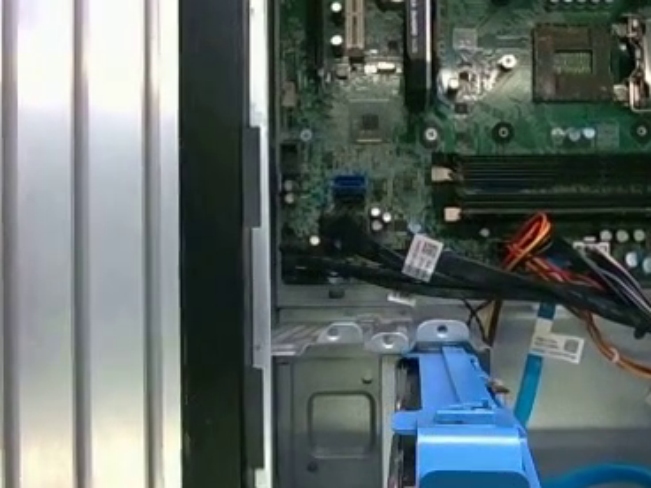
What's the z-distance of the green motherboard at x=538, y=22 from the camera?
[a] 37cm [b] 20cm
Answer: [a] 37cm
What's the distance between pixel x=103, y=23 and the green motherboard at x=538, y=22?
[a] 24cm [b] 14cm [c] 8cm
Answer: [a] 24cm
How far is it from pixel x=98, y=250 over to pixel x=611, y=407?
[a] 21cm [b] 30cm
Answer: [b] 30cm
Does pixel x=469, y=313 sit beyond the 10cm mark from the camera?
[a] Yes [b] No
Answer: [a] Yes
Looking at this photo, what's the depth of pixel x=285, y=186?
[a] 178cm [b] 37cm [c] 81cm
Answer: [b] 37cm
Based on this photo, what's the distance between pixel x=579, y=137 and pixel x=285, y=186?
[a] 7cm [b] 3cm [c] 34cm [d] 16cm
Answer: [d] 16cm
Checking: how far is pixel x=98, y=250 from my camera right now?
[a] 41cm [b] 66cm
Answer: [a] 41cm
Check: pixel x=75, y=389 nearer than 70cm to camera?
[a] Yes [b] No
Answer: [a] Yes
